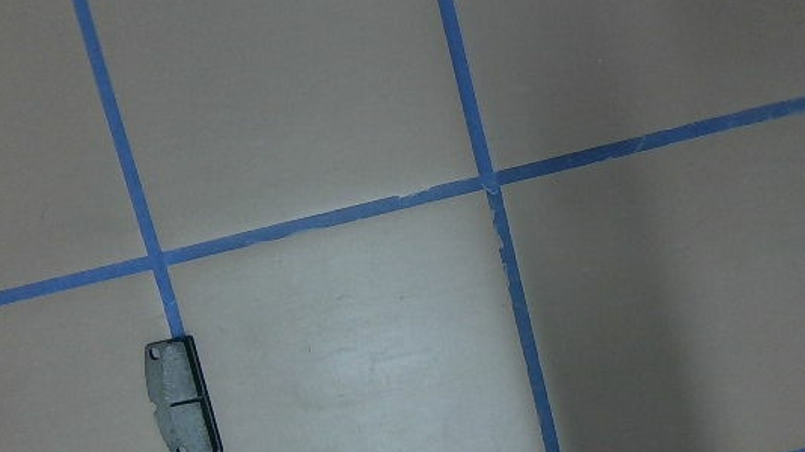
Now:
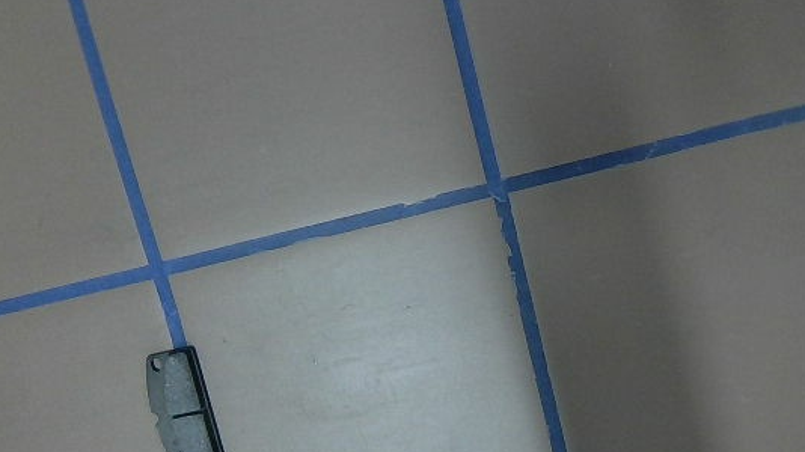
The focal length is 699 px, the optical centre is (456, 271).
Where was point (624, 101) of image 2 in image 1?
[614, 96]
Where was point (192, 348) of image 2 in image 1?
[190, 338]
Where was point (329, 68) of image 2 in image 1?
[326, 63]
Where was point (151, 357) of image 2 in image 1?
[150, 346]
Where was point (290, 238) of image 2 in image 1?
[286, 230]
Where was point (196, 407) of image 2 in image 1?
[194, 395]
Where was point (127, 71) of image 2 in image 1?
[128, 66]
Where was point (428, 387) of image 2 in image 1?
[422, 377]
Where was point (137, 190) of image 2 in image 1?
[138, 182]
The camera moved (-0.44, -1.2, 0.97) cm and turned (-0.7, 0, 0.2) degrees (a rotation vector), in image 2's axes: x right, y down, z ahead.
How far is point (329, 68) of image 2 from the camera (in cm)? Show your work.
Same point in image 1: (326, 63)
Lens distortion: small
Corrected for the turn = (326, 63) rotated by (0.7, 0, -0.2) degrees = (325, 54)
Disparity in y = 54 - 68 = -14 px
Pixels from centre = 54 - 271 = -217 px
Depth = (focal length · move down - pixels from centre · move ahead) / disparity = (699 · (-1.2) - (-217) · 0.97) / (-14) = (-838.8 - (-210.49)) / (-14) = -628.31 / (-14) = 44.9 cm
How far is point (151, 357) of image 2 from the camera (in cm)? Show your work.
Same point in image 1: (150, 346)
Lens distortion: small
Corrected for the turn = (150, 346) rotated by (0.7, 0, -0.2) degrees = (151, 338)
Disparity in y = 338 - 357 = -19 px
Pixels from centre = 338 - 271 = 67 px
Depth = (focal length · move down - pixels from centre · move ahead) / disparity = (699 · (-1.2) - 67 · 0.97) / (-19) = (-838.8 - 64.99) / (-19) = -903.79 / (-19) = 47.6 cm
